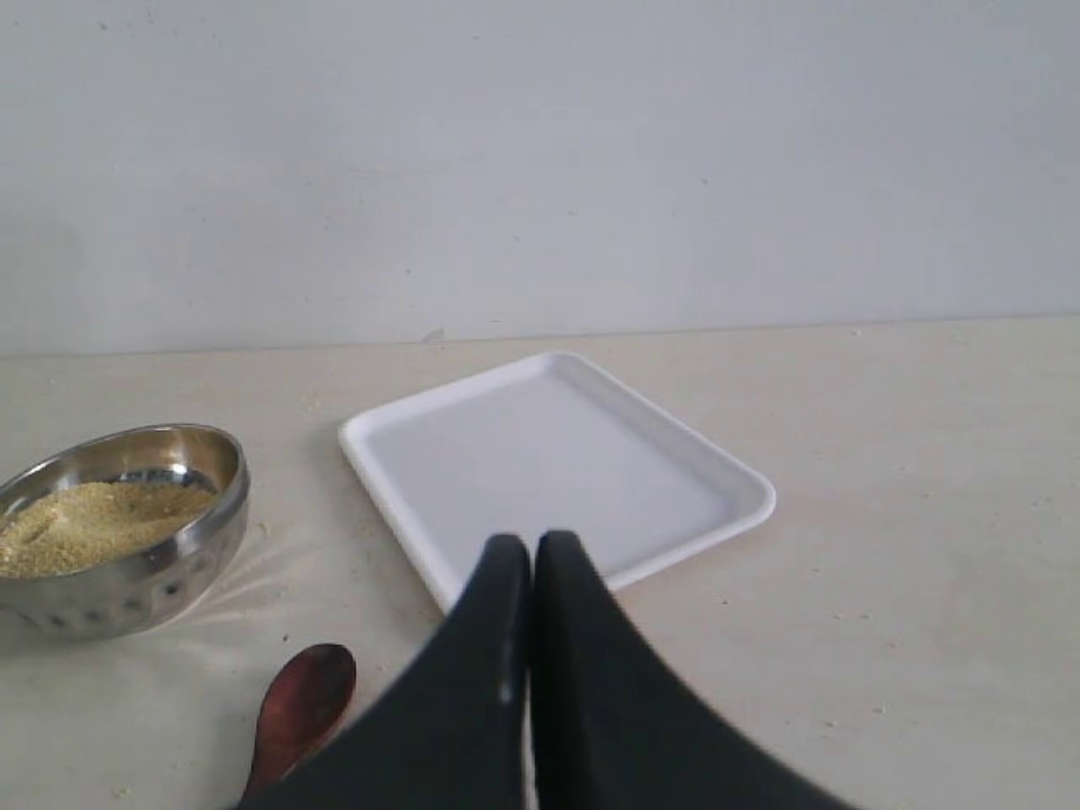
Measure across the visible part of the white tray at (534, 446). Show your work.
Actual span ≈ 19.7 cm
Edge pixels: (394, 531), (696, 432)
Apparent span = √((696 − 394)² + (531 − 432)²) = 318 px
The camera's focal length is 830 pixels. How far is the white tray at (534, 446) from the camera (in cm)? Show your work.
Depth = focal length × actual span / apparent span = 830 × 19.7 / 318 = 51.4 cm
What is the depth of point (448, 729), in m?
0.070
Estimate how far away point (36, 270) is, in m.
0.759
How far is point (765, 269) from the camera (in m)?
0.648
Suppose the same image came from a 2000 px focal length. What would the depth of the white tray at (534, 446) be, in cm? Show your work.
Depth = focal length × actual span / apparent span = 2000 × 19.7 / 318 = 123.9 cm
